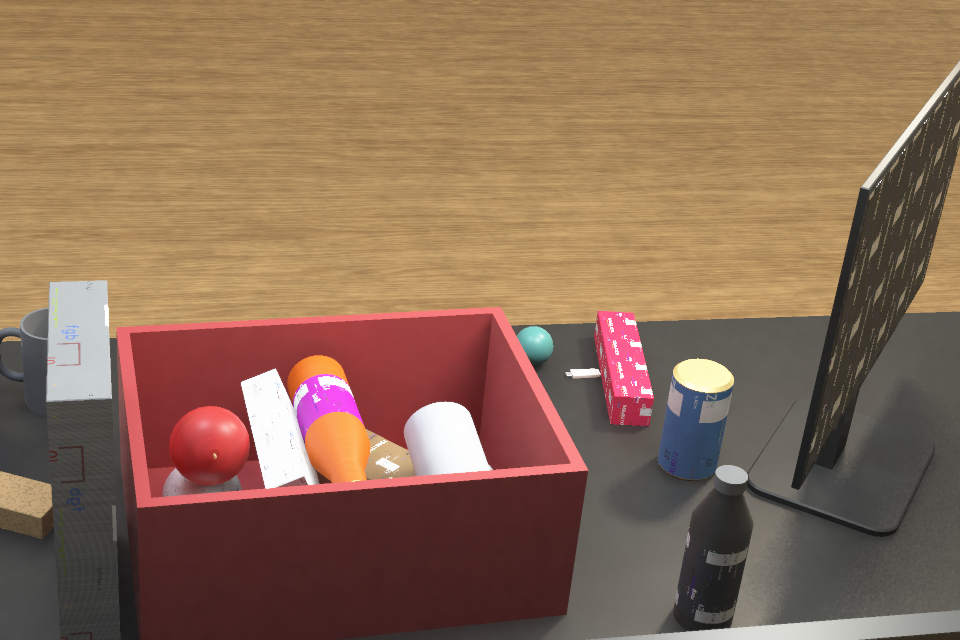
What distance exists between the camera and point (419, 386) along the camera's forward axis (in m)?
1.661

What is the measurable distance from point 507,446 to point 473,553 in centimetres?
21.2

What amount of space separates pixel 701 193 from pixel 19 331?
2405 millimetres

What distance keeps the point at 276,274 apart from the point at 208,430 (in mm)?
1873

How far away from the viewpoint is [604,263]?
3.452 metres

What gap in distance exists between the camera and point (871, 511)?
166.2 cm

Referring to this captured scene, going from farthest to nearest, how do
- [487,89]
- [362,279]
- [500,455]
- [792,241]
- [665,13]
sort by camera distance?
[665,13] → [487,89] → [792,241] → [362,279] → [500,455]

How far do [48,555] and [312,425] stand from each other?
287 mm

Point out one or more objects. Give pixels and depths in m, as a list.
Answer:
- plug [583,373]: 1.865 m
- box [623,369]: 1.814 m

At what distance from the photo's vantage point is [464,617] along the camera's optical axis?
4.773ft

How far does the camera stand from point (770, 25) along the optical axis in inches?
197.32

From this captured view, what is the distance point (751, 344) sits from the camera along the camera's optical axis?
1973 mm

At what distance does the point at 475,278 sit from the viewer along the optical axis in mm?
3337

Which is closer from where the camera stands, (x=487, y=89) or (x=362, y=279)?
(x=362, y=279)

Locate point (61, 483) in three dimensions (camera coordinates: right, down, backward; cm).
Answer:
(-34.0, 13.3, -125.9)

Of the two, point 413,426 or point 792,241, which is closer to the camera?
point 413,426

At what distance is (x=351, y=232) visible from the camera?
3474 mm

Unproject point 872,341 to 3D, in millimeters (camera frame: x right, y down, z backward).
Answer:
(413, 23, -1629)
